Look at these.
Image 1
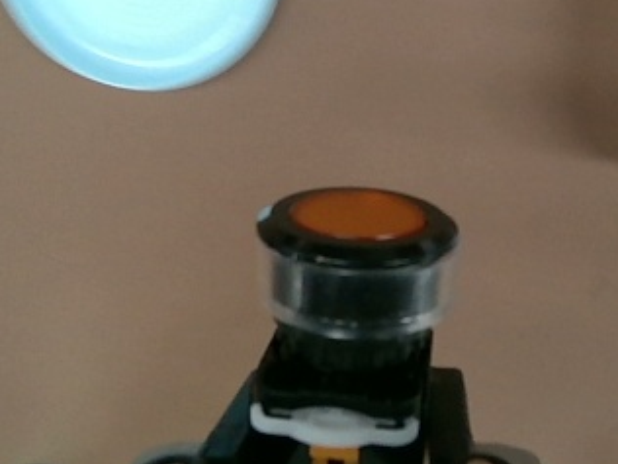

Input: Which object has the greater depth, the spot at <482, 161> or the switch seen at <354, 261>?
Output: the spot at <482, 161>
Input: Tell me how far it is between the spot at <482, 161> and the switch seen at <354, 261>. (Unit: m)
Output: 0.478 meters
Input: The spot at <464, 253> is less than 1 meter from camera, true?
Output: yes
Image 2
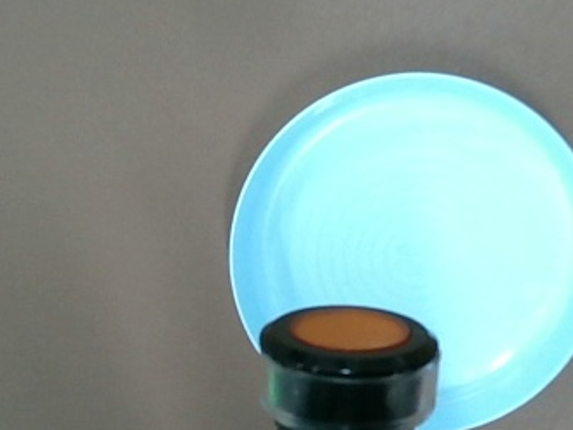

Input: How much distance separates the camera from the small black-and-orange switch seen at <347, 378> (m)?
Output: 0.116 meters
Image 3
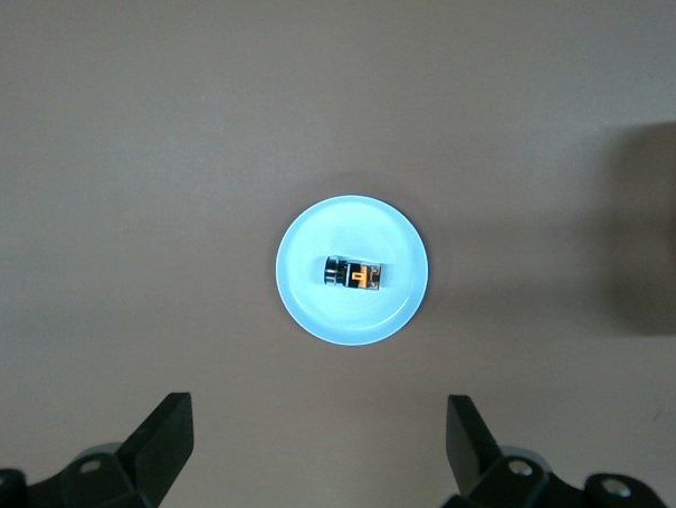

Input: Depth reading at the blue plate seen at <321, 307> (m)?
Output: 0.554 meters
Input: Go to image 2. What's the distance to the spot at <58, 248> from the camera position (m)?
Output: 0.373 meters
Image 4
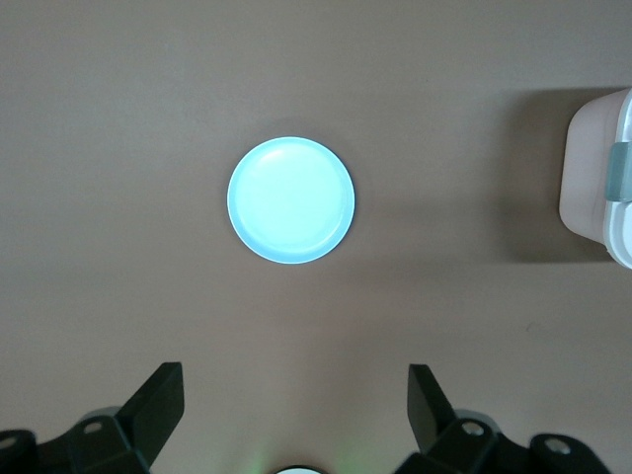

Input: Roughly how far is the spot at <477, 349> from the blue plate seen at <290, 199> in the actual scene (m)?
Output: 0.390 meters
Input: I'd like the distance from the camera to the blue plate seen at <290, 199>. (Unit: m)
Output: 0.573 meters
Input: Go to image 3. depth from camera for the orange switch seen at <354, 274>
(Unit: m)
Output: 0.510 meters
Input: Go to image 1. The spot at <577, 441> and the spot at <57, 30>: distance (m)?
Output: 0.541 meters
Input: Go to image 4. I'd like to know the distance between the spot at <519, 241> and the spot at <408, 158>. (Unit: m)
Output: 0.218 meters
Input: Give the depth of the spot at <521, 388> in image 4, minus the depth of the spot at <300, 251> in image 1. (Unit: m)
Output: 0.521 meters
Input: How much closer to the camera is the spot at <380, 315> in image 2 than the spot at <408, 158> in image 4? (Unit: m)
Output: 0.423 meters
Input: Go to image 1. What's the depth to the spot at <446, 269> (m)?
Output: 0.124 meters
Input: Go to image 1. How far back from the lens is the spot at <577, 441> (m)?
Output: 0.667 meters
